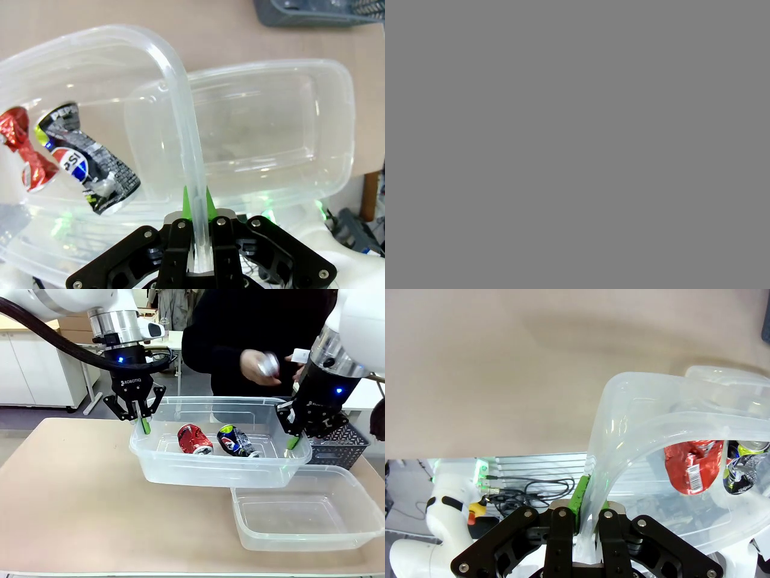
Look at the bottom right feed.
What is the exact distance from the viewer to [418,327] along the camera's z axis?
0.242m

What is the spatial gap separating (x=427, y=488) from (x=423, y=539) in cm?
138.7

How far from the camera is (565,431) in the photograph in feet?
1.373

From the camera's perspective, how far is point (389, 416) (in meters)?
0.326

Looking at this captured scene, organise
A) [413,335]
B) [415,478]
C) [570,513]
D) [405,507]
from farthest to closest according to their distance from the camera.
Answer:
[405,507]
[415,478]
[413,335]
[570,513]

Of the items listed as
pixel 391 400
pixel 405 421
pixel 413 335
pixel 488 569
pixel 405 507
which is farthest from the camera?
pixel 405 507

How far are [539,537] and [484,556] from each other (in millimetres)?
35

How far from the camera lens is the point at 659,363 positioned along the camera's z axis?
1.141ft

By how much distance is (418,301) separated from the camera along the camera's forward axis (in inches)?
8.49

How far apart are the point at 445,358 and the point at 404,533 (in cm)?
355.1

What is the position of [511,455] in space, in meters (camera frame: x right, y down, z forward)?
(-0.137, 0.039, 0.439)

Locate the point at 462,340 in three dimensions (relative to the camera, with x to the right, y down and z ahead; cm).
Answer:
(-17.4, -14.5, 27.6)

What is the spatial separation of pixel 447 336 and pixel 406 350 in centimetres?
8.4

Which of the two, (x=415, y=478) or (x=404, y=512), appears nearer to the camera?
(x=415, y=478)

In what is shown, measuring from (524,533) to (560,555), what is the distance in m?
0.027

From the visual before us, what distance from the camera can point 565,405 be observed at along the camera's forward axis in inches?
14.92

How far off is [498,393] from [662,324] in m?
0.292

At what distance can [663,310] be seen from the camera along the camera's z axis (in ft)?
0.937

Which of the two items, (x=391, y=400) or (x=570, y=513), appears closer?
(x=570, y=513)

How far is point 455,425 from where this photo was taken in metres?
0.371

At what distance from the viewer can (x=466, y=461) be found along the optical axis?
56.4cm

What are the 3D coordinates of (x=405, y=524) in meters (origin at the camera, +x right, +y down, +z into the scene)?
(-2.396, 1.222, 2.167)

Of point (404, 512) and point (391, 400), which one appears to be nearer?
point (391, 400)
